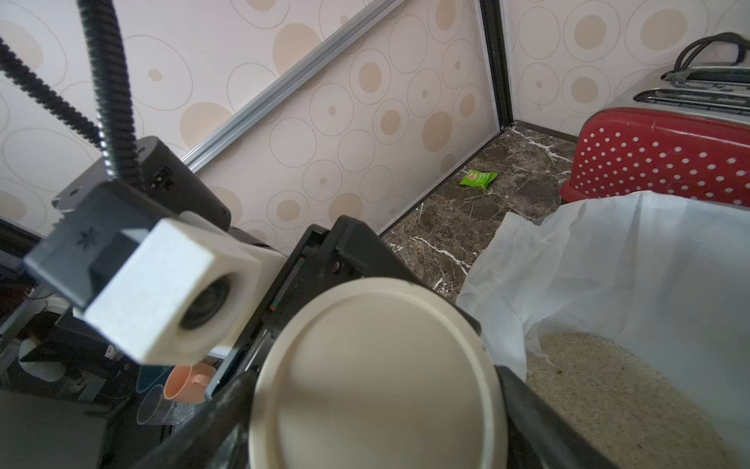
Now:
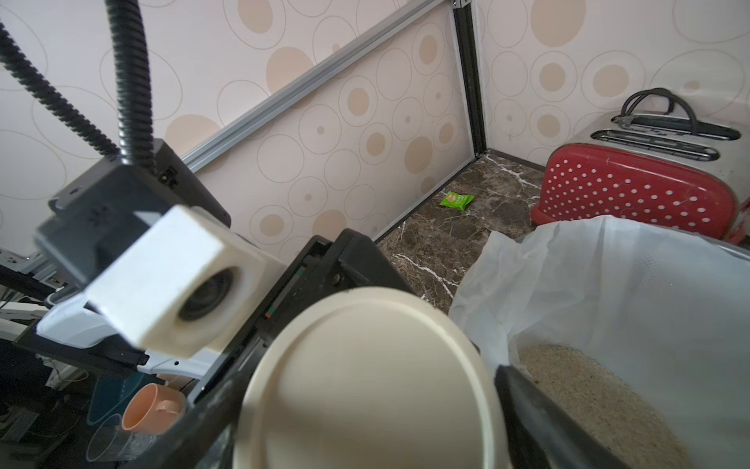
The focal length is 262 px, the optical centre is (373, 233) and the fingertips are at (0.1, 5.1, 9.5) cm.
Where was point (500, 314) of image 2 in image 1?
[514, 302]
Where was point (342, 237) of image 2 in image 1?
[337, 225]
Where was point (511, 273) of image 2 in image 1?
[527, 259]
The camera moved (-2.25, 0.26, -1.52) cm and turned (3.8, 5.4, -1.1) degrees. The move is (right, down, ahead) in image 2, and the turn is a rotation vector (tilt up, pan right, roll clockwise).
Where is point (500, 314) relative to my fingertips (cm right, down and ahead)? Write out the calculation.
Same point in image 1: (514, 302)
Lens distortion: small
Corrected for the turn = (514, 302) rotated by (-3.8, -5.4, 1.1) degrees = (485, 320)
Disparity in x = 485 − 500 = -15 px
Pixels from centre = 485 − 373 = 112 px
Depth = (focal length × move right − pixels from centre × move ahead) / disparity = (262 × (-2.25) − 112 × (-1.52)) / (-15) = (-589.5 − (-170.24)) / (-15) = -419.26 / (-15) = 28.0 cm
Right of the camera ≈ 13.5 cm
Down from the camera ≈ 8.1 cm
Offset = (right, down, depth) − fingertips = (13.5, 8.1, 28.0) − (0.1, 5.1, 9.5) = (13.4, 3.0, 18.5) cm
If I closed now, would that point be between the fingertips? no
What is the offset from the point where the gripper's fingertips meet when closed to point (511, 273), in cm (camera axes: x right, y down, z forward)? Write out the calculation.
Same point in image 1: (527, 259)
Lens distortion: small
Corrected for the turn = (527, 259) rotated by (-3.8, -5.4, 1.1) degrees = (496, 278)
Disparity in x = 496 − 511 = -15 px
Pixels from centre = 496 − 373 = 123 px
Depth = (focal length × move right − pixels from centre × move ahead) / disparity = (262 × (-2.25) − 123 × (-1.52)) / (-15) = (-589.5 − (-186.96)) / (-15) = -402.54 / (-15) = 26.8 cm
Right of the camera ≈ 14.0 cm
Down from the camera ≈ 3.9 cm
Offset = (right, down, depth) − fingertips = (14.0, 3.9, 26.8) − (0.1, 5.1, 9.5) = (13.9, -1.2, 17.3) cm
If I closed now, would that point be between the fingertips? no
